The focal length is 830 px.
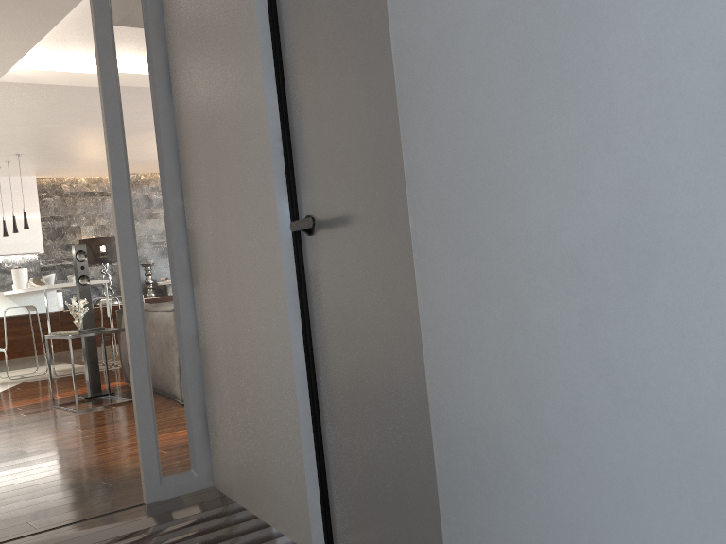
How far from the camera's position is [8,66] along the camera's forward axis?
6039 mm

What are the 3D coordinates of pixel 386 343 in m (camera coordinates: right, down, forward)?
(0.06, 0.17, 2.02)

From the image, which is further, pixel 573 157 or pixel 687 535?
pixel 573 157

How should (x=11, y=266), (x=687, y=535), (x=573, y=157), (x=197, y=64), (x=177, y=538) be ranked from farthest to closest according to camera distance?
(x=11, y=266) → (x=197, y=64) → (x=177, y=538) → (x=573, y=157) → (x=687, y=535)

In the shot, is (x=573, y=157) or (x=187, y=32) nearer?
(x=573, y=157)

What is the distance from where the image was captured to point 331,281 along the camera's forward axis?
229 cm

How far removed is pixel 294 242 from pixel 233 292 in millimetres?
565

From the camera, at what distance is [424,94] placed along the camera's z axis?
4.24 feet

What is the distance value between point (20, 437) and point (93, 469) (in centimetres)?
150

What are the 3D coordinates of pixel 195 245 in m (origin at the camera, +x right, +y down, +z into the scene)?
(-0.66, -0.11, 3.35)

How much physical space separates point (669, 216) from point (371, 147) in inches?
46.9

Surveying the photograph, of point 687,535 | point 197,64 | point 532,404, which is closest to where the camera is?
point 687,535

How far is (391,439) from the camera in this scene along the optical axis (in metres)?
2.05

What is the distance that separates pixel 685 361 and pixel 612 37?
14.5 inches

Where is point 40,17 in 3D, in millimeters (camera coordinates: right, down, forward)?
(-1899, -1506, 5054)

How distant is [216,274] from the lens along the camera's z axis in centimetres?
310

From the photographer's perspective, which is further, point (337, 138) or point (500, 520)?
point (337, 138)

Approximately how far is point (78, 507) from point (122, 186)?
1.28 meters

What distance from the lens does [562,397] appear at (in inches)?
41.6

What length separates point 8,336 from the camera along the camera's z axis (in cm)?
1071

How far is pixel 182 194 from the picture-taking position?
3456 millimetres

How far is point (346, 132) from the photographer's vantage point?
83.2 inches

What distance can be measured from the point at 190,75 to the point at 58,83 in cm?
398
